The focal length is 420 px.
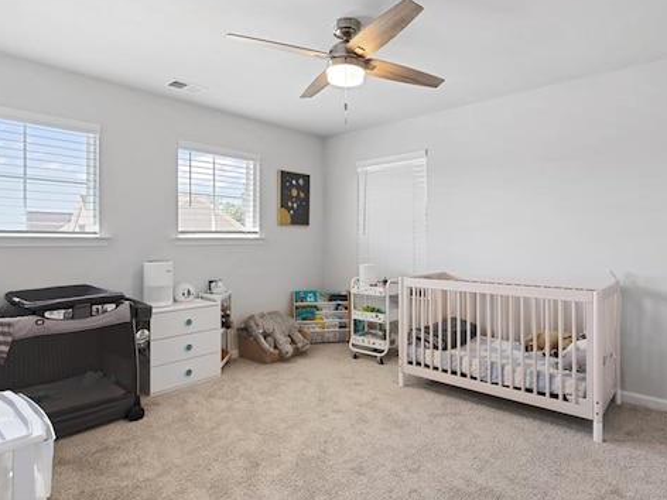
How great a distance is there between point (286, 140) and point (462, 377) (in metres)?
2.96

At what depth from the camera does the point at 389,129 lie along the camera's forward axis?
433 centimetres

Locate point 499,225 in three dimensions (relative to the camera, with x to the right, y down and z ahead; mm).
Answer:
(1411, -214, 3604)

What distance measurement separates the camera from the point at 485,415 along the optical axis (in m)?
2.75

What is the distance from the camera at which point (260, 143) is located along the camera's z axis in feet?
14.1

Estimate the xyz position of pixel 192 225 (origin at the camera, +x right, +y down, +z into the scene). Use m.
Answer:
(-1.28, -0.23, 3.84)

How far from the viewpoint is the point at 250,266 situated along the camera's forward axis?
4271mm

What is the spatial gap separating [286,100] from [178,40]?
1.23 meters

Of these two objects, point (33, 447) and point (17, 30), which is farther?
point (17, 30)

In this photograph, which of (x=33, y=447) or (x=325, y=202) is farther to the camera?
(x=325, y=202)

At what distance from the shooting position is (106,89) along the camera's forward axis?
10.5 feet

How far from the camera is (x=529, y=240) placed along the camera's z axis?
3434 millimetres

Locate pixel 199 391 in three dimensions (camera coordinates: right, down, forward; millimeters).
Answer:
(-988, 1045, 3161)

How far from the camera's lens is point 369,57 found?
2.14 meters

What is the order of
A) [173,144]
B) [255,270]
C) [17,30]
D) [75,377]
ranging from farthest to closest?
1. [255,270]
2. [173,144]
3. [75,377]
4. [17,30]

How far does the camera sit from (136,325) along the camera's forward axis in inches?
115

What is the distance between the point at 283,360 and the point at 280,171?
1.94 meters

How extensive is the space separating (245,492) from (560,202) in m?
2.91

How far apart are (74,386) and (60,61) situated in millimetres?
2178

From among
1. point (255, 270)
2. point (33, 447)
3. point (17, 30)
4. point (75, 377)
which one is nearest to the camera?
point (33, 447)

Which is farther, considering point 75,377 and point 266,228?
point 266,228

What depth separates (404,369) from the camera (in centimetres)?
329

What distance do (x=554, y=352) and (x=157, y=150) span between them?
342cm
